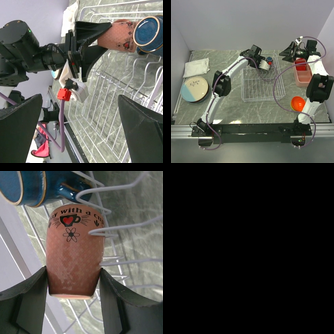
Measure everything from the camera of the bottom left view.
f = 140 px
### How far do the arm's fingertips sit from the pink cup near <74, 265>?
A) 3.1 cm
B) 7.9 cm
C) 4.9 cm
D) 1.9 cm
A

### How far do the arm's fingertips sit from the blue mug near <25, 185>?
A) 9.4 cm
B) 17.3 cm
A

